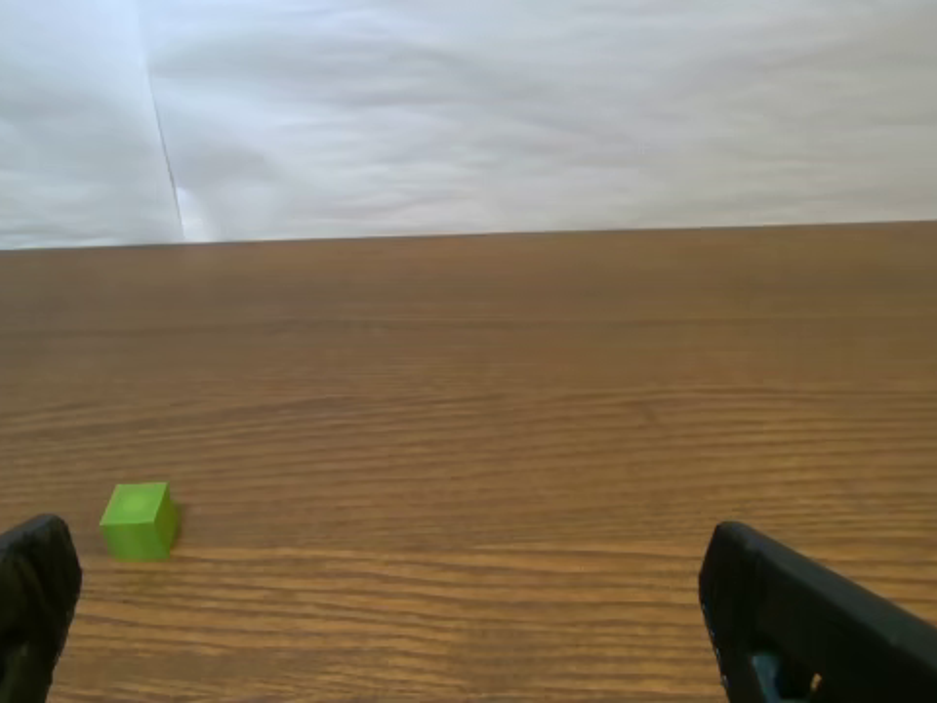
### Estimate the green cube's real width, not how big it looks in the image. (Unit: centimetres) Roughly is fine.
It measures about 4 centimetres.

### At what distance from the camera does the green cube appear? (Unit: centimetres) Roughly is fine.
I'd say 31 centimetres.

